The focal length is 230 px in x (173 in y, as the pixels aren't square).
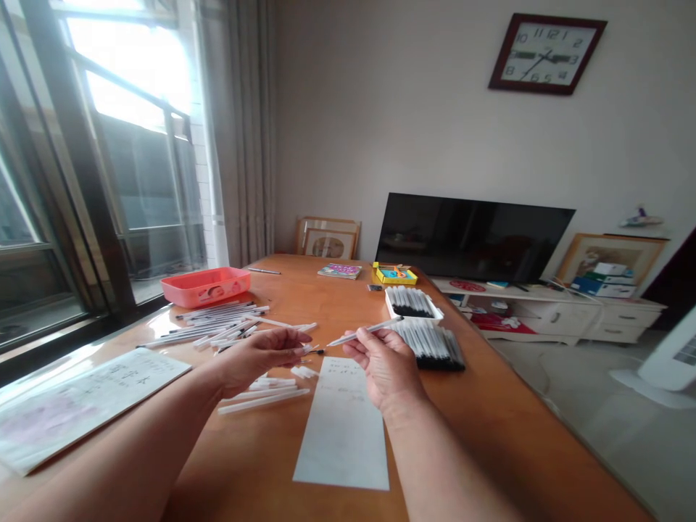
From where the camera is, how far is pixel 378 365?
10.99 inches

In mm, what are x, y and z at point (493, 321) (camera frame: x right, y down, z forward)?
(1291, 710, 2008)

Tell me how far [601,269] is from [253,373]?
2799 millimetres

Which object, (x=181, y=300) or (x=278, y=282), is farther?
(x=278, y=282)

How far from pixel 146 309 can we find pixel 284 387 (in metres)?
1.008

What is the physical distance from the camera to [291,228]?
1841mm

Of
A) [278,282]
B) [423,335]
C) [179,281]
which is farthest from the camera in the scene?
[278,282]

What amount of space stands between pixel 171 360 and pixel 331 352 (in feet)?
0.932

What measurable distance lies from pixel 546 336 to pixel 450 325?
6.056 feet

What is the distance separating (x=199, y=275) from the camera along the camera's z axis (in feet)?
2.316

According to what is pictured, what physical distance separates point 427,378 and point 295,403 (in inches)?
9.48

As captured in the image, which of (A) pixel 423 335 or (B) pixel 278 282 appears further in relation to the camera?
(B) pixel 278 282

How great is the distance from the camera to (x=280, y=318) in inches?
22.93

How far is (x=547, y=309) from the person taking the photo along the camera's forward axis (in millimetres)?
1789

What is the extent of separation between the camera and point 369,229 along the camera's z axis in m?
1.764

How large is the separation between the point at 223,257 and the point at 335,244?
841 millimetres

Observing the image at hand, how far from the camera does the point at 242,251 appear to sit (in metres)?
1.308

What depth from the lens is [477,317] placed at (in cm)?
211.7

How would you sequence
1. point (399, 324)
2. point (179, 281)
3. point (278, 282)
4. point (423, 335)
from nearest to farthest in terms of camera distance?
point (423, 335) → point (399, 324) → point (179, 281) → point (278, 282)

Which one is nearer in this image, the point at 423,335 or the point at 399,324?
the point at 423,335

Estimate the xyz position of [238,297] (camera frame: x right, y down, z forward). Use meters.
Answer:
(-0.328, 0.146, 0.688)

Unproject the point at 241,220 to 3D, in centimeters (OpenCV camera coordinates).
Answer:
(-56.3, -28.0, 123.8)

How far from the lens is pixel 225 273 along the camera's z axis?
769 mm
